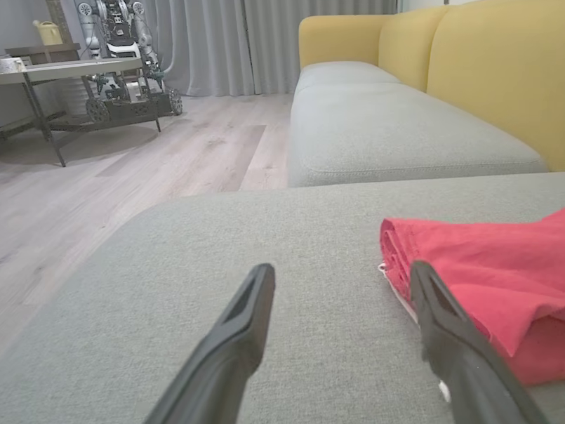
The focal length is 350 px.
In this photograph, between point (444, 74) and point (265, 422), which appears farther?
point (444, 74)

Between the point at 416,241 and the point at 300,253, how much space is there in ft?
0.423

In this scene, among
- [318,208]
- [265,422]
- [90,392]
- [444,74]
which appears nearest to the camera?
[265,422]

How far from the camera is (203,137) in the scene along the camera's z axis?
88.10 inches

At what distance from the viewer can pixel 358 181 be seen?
2.203 ft

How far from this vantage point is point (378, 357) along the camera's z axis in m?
0.236

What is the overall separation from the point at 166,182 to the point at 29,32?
2.122 meters

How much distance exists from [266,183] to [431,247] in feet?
4.064

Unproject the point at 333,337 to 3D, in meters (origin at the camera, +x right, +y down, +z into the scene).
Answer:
(0.038, 0.096, 0.258)

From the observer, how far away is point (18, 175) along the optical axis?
1859mm

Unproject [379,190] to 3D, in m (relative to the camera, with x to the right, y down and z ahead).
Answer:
(0.135, -0.031, 0.466)

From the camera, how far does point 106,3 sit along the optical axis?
244.5 centimetres

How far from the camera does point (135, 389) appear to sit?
0.832 feet

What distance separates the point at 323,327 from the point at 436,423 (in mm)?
103

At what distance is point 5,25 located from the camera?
8.305 ft

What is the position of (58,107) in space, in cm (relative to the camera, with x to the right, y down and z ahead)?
(-179.3, -84.3, 303.0)

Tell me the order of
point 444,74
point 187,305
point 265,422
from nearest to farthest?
point 265,422 < point 187,305 < point 444,74

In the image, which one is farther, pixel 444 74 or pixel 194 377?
pixel 444 74

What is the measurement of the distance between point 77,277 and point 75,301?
0.047m

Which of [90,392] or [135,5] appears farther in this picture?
[135,5]

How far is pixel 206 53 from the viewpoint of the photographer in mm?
3546

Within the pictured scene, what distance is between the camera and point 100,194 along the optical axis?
1.554 m

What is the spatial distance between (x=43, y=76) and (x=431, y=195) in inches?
77.67
